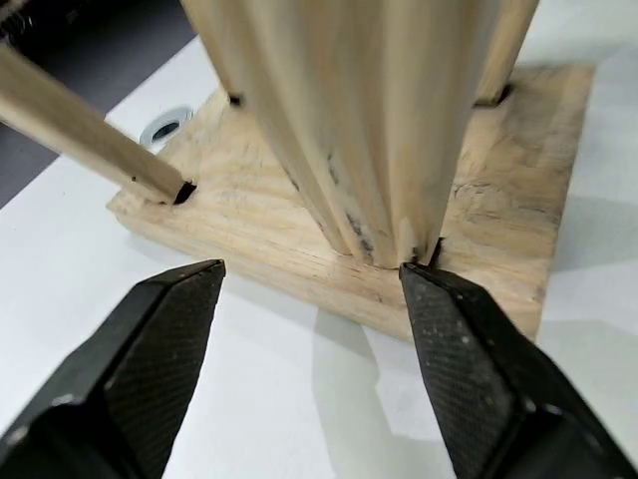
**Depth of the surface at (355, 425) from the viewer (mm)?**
115 millimetres

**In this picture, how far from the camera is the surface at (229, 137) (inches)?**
8.5 inches

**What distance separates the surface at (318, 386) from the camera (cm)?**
12.6 centimetres

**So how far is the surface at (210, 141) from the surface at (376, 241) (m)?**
0.177 metres

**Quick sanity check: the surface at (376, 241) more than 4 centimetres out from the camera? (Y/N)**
Y

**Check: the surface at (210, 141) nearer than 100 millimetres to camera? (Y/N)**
N

